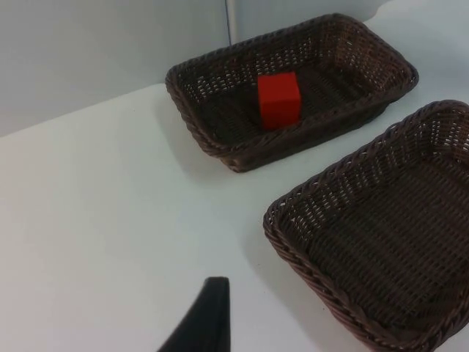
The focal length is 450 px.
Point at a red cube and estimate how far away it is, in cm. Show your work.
Location: (279, 91)
Opposite edges: (259, 103), (300, 98)
Apparent size = √((300 − 259)² + (103 − 98)²) = 41 px
Actual size ≈ 5.0 cm
Depth = focal length × actual size ÷ apparent size = 450 × 5.0 ÷ 41 = 54.9 cm
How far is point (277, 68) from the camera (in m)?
0.661
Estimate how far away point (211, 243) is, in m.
0.512
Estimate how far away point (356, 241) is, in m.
0.484
